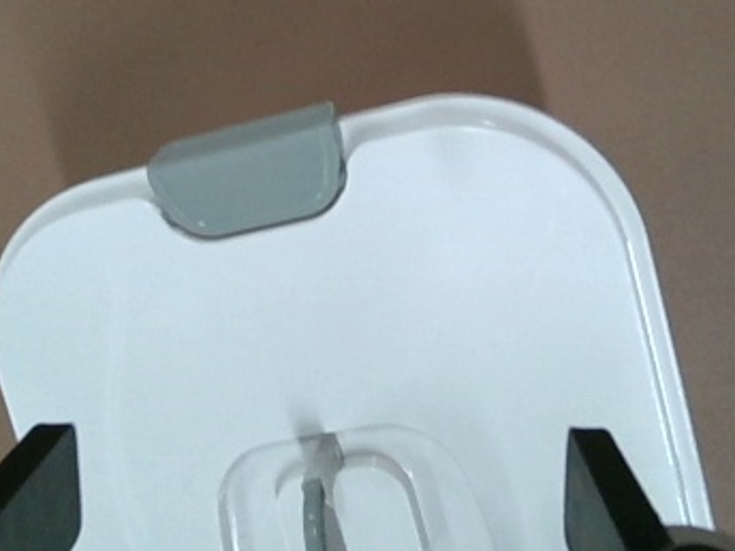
end effector advance needed to reach the lid (mm):
115
left or right from the fingertips to the grey clip at (x=266, y=171):
left
hand lateral shift for the lid (mm):
8 left
